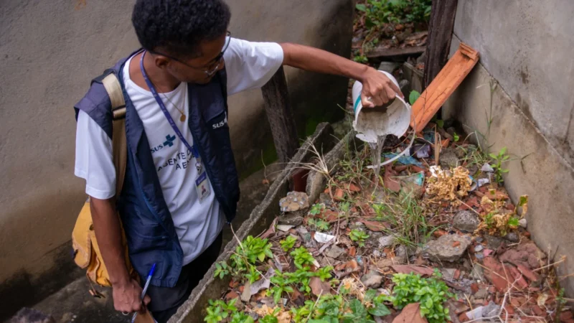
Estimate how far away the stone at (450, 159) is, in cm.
315.6
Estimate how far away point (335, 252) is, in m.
2.658
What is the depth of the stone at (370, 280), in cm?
244.7
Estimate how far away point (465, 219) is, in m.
2.686
